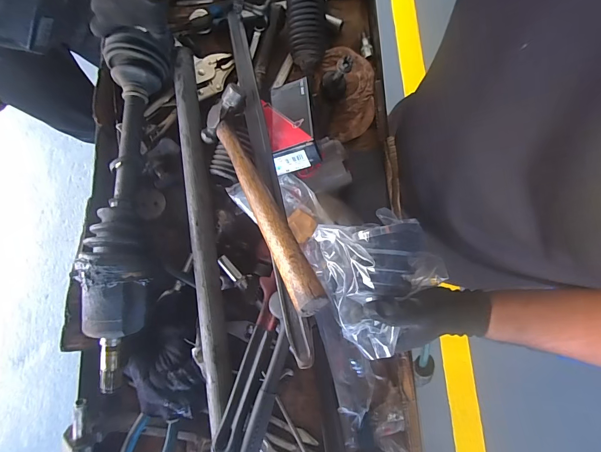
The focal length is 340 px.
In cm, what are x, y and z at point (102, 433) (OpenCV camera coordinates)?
(-26.1, 27.4, 44.9)

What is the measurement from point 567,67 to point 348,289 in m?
0.288

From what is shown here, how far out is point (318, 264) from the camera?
0.477 meters

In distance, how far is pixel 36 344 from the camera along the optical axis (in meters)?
1.357

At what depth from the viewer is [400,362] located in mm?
466

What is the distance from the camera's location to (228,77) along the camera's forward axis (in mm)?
579

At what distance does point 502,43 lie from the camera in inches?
8.67

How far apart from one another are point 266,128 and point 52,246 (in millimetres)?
1379

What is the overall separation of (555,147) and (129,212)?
0.478 m

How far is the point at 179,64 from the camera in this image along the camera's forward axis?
0.527 m

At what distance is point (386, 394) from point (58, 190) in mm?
1559

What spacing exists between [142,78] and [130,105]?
45 millimetres

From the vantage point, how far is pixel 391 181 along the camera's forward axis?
0.500m

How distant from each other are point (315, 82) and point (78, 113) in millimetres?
692

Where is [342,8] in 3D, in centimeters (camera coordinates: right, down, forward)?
(7.3, -38.4, 60.3)

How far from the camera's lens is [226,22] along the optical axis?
593 millimetres

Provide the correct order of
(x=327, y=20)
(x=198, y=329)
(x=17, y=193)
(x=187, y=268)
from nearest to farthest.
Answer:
(x=198, y=329) < (x=187, y=268) < (x=327, y=20) < (x=17, y=193)

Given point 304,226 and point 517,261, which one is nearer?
point 517,261

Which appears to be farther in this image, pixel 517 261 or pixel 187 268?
pixel 187 268

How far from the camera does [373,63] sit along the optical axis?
1.869 ft

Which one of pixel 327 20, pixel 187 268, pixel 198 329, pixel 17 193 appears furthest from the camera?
pixel 17 193

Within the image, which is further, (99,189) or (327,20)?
(327,20)

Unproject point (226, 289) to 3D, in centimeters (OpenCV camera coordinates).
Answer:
(-11.0, 9.4, 50.7)
